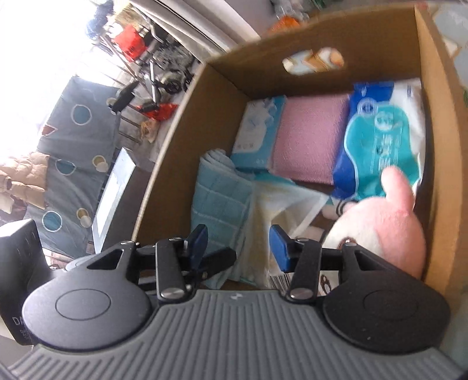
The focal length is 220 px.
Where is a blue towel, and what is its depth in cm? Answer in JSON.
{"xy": [223, 190], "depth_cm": 25.3}
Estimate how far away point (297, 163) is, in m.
0.243
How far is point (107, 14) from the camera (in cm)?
133.3
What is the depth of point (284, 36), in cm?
21.7
